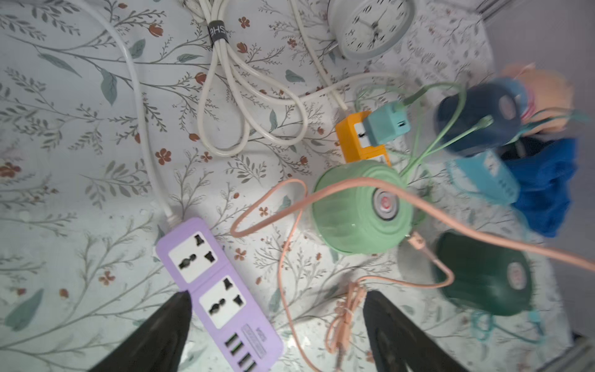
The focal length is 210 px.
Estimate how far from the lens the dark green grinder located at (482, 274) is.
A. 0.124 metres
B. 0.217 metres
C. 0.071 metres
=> B
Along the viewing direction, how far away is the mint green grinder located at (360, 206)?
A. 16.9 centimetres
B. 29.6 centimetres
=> A
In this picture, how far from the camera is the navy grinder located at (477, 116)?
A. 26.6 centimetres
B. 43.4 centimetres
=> A
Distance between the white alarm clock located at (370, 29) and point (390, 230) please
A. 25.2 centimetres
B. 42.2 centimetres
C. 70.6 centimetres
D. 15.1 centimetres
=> A
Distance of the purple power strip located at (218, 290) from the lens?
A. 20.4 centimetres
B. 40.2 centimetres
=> A
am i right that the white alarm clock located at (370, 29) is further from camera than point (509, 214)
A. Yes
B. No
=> B
